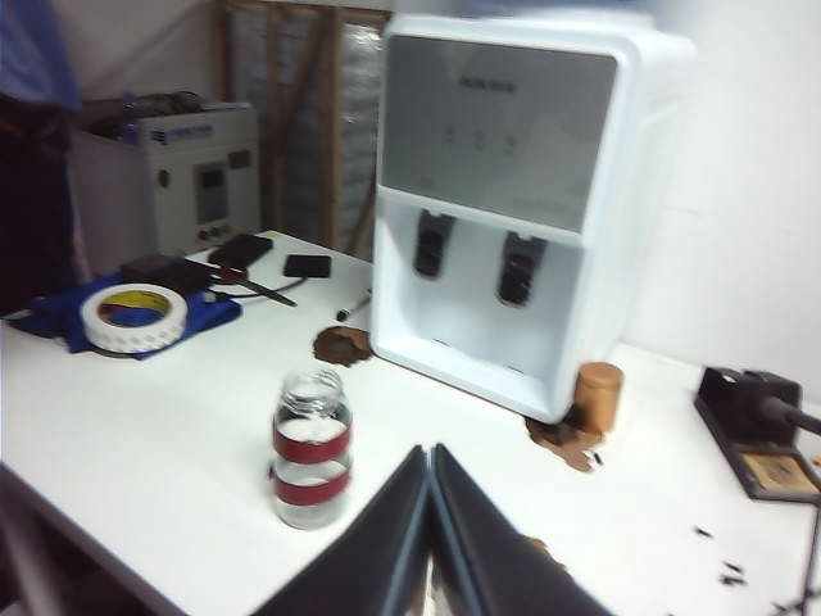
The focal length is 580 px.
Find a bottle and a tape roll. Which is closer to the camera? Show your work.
Bottle: pixel (312, 417), depth ≈ 44.3 cm
Tape roll: pixel (107, 334), depth ≈ 67.8 cm
Compare the depths: 44.3 < 67.8
Closer to the camera: bottle
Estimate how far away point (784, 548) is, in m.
0.51
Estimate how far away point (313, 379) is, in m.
0.46
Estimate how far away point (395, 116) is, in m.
0.58
